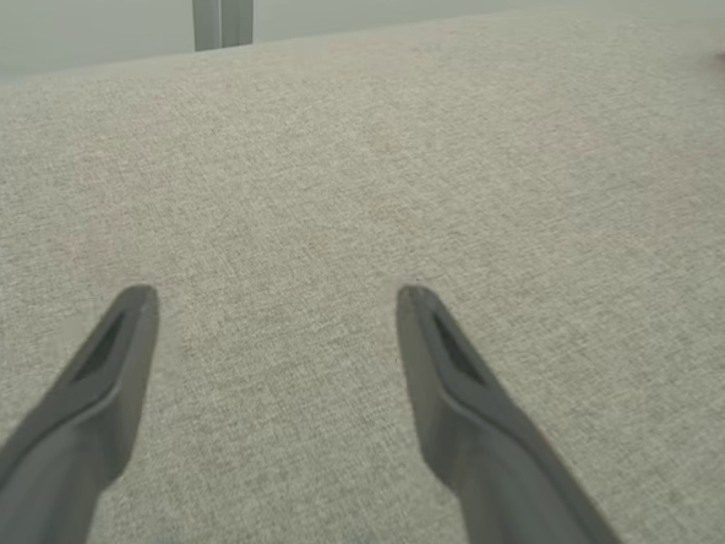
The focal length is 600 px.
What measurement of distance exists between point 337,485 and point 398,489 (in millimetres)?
16

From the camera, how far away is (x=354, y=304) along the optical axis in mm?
201

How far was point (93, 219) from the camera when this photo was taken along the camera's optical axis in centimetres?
21.4

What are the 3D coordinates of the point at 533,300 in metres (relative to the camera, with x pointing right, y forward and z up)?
(0.057, 0.216, -0.010)

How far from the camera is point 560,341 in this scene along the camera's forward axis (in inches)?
8.04

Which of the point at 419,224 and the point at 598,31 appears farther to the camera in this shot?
the point at 598,31

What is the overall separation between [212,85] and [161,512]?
9.73 inches

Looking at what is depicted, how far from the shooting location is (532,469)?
0.246 feet

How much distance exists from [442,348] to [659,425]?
12.4 centimetres

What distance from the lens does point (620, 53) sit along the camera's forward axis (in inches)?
16.55

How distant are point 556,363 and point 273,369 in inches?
3.46

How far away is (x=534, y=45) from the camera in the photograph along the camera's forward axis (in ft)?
1.36

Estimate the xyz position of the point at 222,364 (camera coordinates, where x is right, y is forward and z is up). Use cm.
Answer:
(-4.1, 17.4, -2.8)

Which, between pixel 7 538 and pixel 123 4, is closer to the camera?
pixel 7 538

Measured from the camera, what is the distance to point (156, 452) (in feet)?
0.49

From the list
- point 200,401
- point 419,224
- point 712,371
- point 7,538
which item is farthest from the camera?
point 419,224

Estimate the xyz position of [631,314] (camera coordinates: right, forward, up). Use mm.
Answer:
(90, 220, -14)

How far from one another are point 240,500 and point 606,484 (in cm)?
9.8

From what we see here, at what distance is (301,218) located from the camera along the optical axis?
23.0 centimetres

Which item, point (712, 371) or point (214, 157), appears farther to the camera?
point (214, 157)

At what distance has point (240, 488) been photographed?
14.8 centimetres

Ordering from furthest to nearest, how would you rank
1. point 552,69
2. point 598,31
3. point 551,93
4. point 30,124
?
point 598,31 → point 552,69 → point 551,93 → point 30,124

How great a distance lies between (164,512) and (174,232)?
10.7cm
